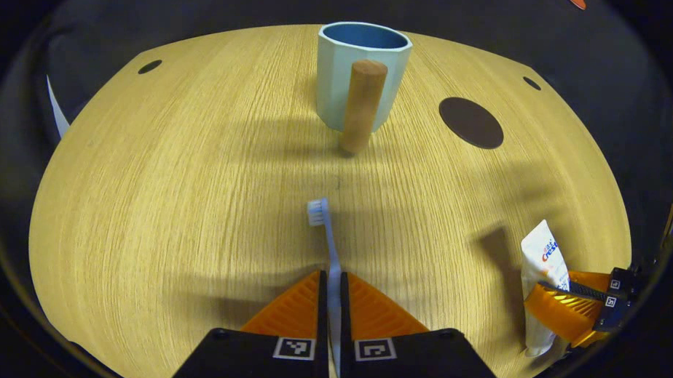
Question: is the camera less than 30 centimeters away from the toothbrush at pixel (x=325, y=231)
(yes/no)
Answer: Yes

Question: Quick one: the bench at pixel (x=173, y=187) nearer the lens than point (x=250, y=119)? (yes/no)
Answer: Yes

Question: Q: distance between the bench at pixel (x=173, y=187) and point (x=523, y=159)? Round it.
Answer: 36 centimeters

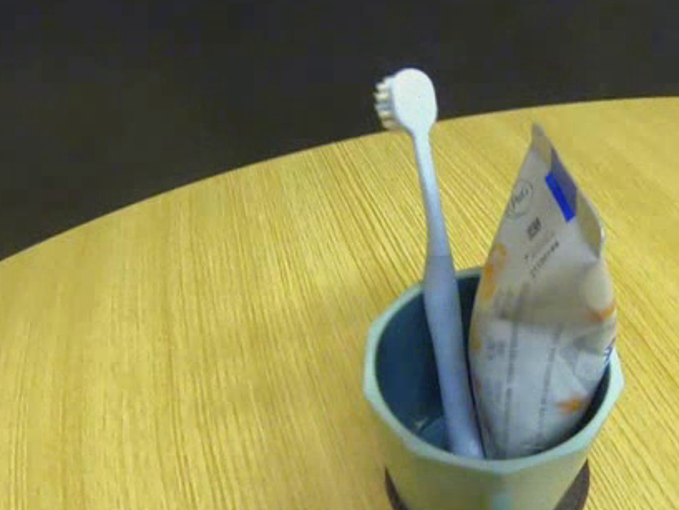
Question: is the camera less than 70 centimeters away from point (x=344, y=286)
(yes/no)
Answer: Yes

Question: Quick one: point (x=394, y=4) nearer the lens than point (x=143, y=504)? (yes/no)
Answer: No

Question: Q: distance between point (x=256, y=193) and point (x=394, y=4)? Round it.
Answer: 21 centimeters

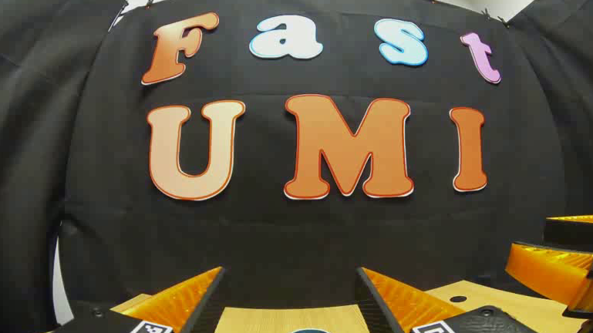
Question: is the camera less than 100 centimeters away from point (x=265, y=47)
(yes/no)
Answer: Yes

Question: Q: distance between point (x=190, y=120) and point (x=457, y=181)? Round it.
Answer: 83 centimeters

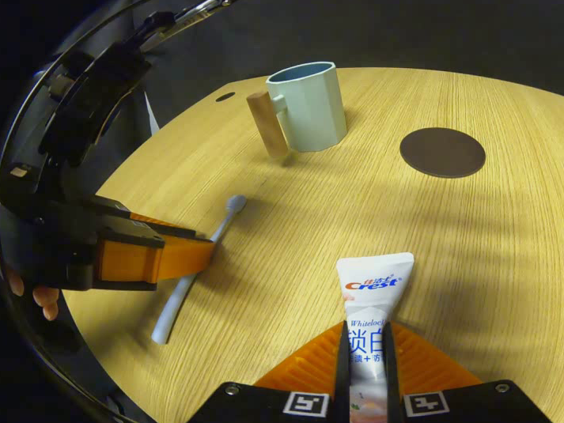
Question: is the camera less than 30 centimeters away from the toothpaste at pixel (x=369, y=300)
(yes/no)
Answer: Yes

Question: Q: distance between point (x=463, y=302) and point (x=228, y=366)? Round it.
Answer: 18 centimeters

